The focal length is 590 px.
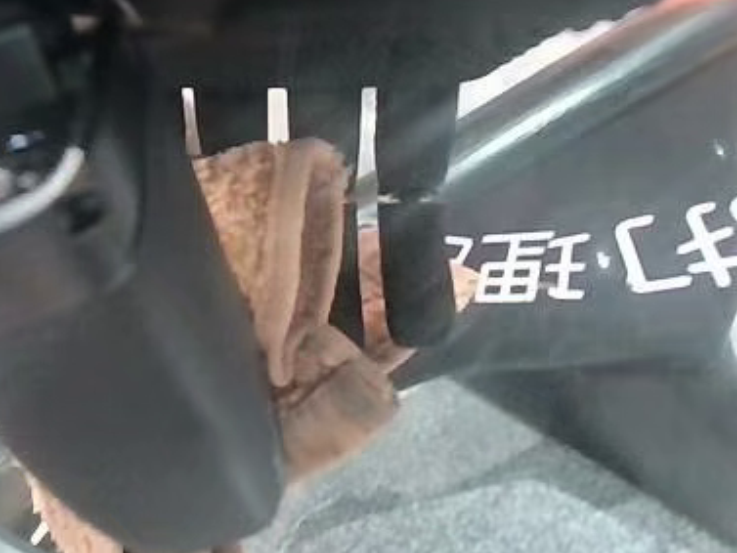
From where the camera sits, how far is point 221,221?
98 mm

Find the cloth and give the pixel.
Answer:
[298,329]

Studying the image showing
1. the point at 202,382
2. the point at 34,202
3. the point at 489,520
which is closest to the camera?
the point at 34,202

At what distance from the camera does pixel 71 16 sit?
0.058 meters

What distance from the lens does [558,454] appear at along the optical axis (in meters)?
0.499

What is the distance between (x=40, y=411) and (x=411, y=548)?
1.494ft

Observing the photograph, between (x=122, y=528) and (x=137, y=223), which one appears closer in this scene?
(x=137, y=223)

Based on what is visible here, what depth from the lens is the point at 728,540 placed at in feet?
1.424

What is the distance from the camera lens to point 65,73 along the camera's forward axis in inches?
2.39

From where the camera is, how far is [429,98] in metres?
0.092

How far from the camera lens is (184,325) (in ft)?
0.259

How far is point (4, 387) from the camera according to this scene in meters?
0.072

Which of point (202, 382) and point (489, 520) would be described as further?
point (489, 520)

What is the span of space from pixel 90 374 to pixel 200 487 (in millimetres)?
31

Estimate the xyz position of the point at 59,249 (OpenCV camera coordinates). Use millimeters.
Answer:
(-35, -3, 63)

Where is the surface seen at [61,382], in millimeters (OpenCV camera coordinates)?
(-41, 14, 74)

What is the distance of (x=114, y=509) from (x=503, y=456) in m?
0.456

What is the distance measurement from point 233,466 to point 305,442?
0.021 metres
